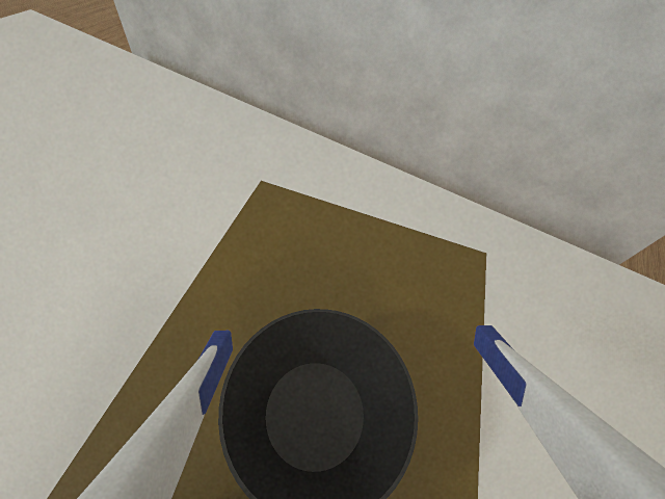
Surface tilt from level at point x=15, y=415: 0 deg
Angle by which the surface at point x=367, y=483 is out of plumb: 26 deg
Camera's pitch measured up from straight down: 36 deg
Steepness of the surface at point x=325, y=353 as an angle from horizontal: 63 deg
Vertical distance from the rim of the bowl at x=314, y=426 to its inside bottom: 5.1 cm
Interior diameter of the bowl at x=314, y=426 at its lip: 13.0 cm
